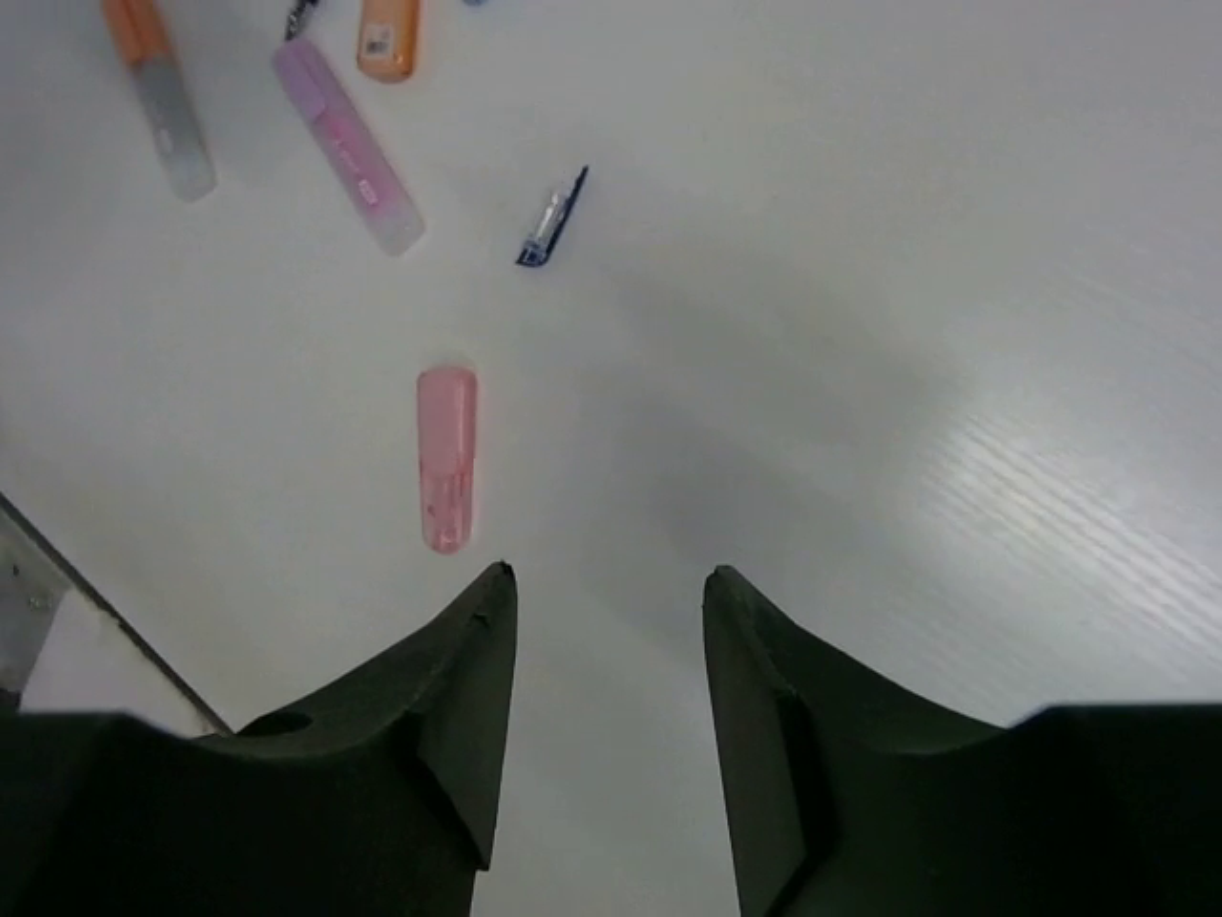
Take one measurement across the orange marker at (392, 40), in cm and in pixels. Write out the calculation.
Actual span ≈ 2.6 cm
Endpoints: (359, 37), (414, 42)
Apparent span = √((414 - 359)² + (42 - 37)²) = 55 px
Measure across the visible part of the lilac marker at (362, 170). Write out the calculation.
Actual span ≈ 11.6 cm
Endpoints: (286, 45), (410, 247)
Apparent span = √((410 - 286)² + (247 - 45)²) = 237 px
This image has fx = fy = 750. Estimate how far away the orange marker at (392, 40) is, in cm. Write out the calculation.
Depth = focal length · actual span / apparent span = 750 · 2.6 / 55 = 35.5 cm
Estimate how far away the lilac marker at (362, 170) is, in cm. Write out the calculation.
Depth = focal length · actual span / apparent span = 750 · 11.6 / 237 = 36.7 cm
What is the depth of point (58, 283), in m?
0.437
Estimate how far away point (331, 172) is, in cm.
36.7
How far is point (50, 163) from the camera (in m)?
0.433
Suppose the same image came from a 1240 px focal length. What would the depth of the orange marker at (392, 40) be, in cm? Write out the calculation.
Depth = focal length · actual span / apparent span = 1240 · 2.6 / 55 = 58.6 cm
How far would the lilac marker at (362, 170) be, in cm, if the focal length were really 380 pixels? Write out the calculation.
Depth = focal length · actual span / apparent span = 380 · 11.6 / 237 = 18.6 cm
